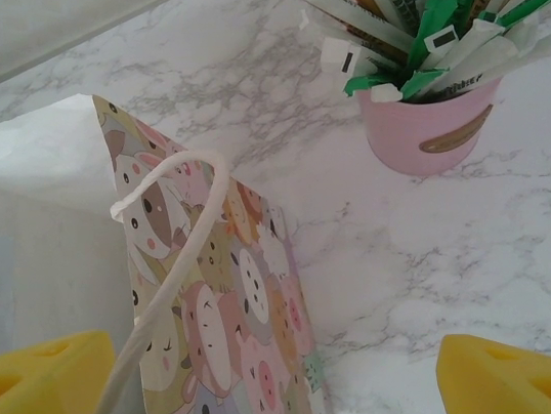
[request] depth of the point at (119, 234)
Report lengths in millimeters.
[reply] The point at (119, 234) has a depth from the camera of 336 millimeters.
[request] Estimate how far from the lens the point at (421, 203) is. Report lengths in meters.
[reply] From where the picture was taken, the point at (421, 203) is about 0.380 meters away.
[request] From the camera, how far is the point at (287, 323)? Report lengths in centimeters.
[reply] The point at (287, 323) appears at a camera distance of 31.5 centimeters.
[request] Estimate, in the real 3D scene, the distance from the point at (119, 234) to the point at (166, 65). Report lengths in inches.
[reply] A straight line from the point at (119, 234) to the point at (166, 65) would be 10.8 inches long.
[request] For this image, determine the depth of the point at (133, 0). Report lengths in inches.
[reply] The point at (133, 0) sits 21.7 inches from the camera.
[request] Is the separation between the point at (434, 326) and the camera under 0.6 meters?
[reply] yep
